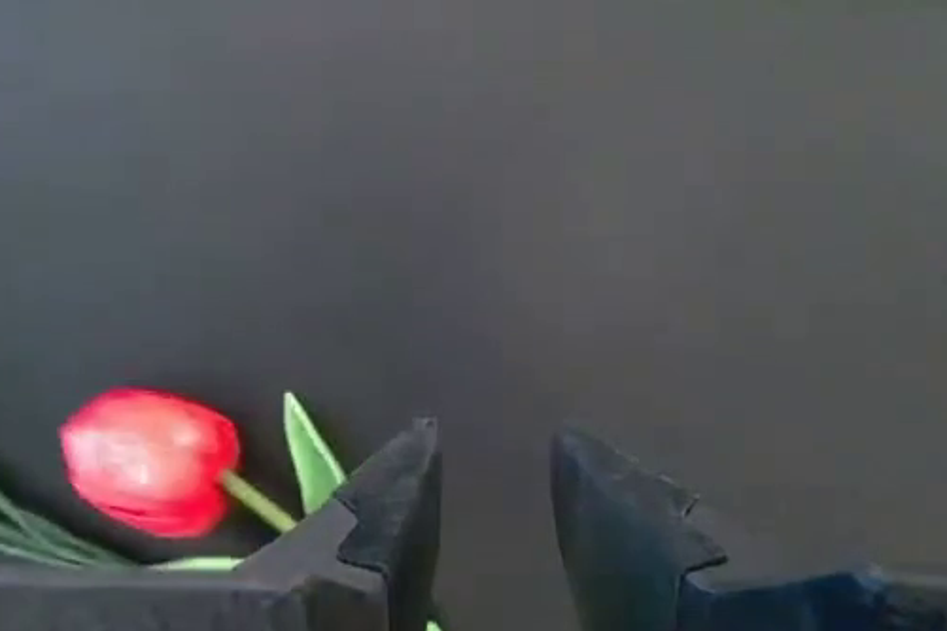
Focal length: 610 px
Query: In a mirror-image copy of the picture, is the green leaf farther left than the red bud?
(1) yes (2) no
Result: (1)
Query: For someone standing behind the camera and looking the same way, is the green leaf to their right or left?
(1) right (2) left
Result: (2)
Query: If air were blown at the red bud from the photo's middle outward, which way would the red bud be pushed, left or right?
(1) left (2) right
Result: (1)
